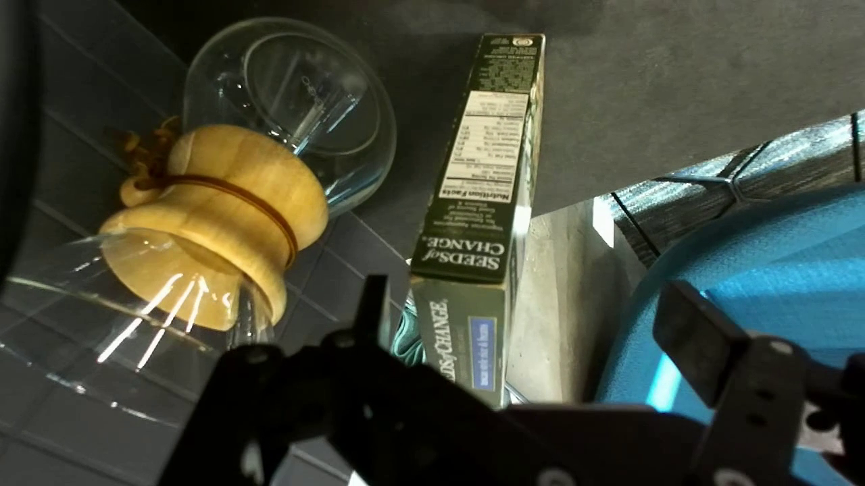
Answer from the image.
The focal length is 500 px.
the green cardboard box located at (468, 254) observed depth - 175 mm.
